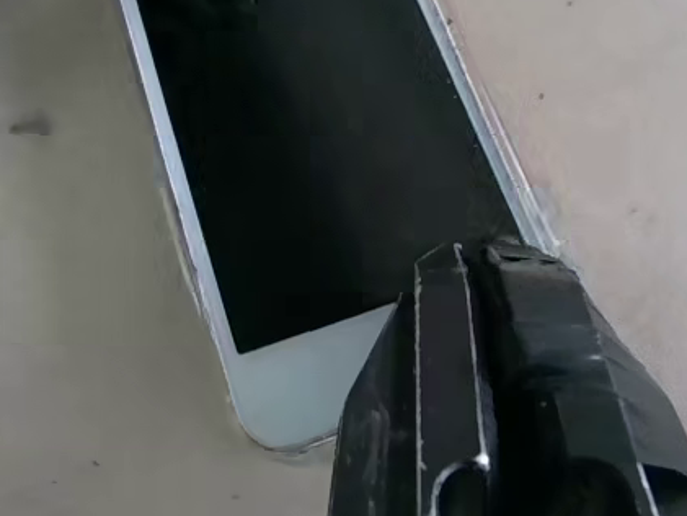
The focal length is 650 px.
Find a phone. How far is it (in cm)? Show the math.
Pixel: (328, 139)
Opposite edges: (165, 184), (455, 49)
Apparent size = sqrt((455 - 165)^2 + (184 - 49)^2) = 320 px
Actual size: about 5.7 cm
Depth = focal length * actual size / apparent size = 650 * 5.7 / 320 = 11.6 cm
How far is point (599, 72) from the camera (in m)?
0.13
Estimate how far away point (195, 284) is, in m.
0.10
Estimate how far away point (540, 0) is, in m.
0.14
